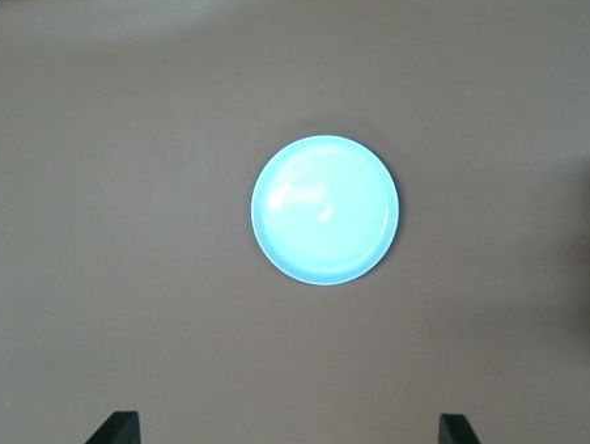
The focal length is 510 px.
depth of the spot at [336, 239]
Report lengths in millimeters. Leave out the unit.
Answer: 638
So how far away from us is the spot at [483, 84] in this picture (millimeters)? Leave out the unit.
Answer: 609
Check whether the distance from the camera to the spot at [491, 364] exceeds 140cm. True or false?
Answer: false
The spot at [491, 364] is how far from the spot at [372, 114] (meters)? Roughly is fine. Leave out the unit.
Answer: 0.35
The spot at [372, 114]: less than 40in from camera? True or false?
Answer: true
